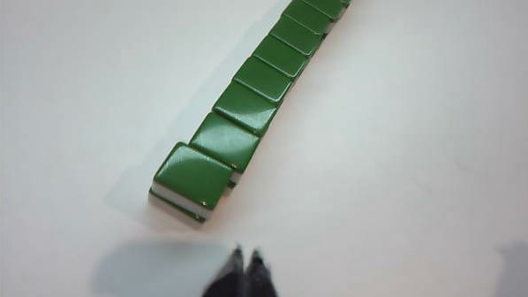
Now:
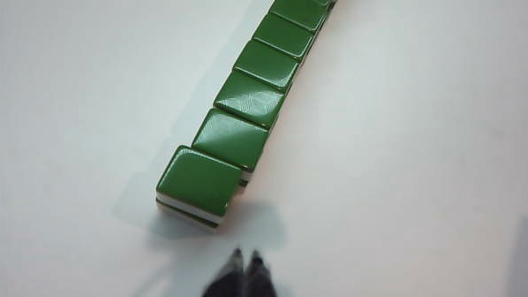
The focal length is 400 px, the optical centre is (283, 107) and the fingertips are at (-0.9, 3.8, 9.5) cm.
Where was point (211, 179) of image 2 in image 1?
[205, 175]
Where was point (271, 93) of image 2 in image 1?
[265, 105]
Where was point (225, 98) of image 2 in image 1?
[223, 105]
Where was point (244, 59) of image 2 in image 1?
[243, 72]
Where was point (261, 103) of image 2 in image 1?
[256, 113]
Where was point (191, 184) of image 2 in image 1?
[186, 177]
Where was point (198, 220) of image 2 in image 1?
[186, 213]
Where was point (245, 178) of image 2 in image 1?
[234, 180]
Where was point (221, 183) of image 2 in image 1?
[214, 180]
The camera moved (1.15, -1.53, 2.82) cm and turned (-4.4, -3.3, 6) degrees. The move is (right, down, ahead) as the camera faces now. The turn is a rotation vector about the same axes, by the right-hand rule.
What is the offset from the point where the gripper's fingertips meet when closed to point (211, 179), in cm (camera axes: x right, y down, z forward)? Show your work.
Match in image 1: (205, 175)
Lens distortion: small
Corrected for the turn = (205, 175) rotated by (4.4, 3.3, -6) degrees = (235, 150)
Shift in y = 150 - 179 = -29 px
Pixels from centre = 150 - 107 = 43 px
Depth = (focal length · move down - pixels from centre · move ahead) / shift = (400 · (-1.53) - 43 · 2.82) / (-29) = (-612 - 121.26) / (-29) = -733.26 / (-29) = 25.3 cm
Right of the camera = (x - centre x) · depth / focal length = (211 - 283) · 25.3 / 400 = -4.6 cm
Down from the camera = (y - centre y) · depth / focal length = (179 - 107) · 25.3 / 400 = 4.6 cm
From the fingertips = (right, down, depth) - fingertips = (-4.6, 4.6, 25.3) - (-0.9, 3.8, 9.5) = (-3.7, 0.8, 15.8) cm
If I closed now, would that point be between the fingertips? no
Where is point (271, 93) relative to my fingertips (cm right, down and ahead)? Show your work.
Match in image 1: (265, 105)
Lens distortion: small
Corrected for the turn = (265, 105) rotated by (4.4, 3.3, -6) degrees = (286, 75)
Shift in y = 75 - 93 = -18 px
Pixels from centre = 75 - 107 = -32 px
Depth = (focal length · move down - pixels from centre · move ahead) / shift = (400 · (-1.53) - (-32) · 2.82) / (-18) = (-612 - (-90.24)) / (-18) = -521.76 / (-18) = 29.0 cm
Right of the camera = (x - centre x) · depth / focal length = (271 - 283) · 29.0 / 400 = -0.9 cm
Down from the camera = (y - centre y) · depth / focal length = (93 - 107) · 29.0 / 400 = -1.0 cm
From the fingertips = (right, down, depth) - fingertips = (-0.9, -1.0, 29.0) - (-0.9, 3.8, 9.5) = (0.0, -4.8, 19.5) cm
If I closed now, would that point be between the fingertips? no
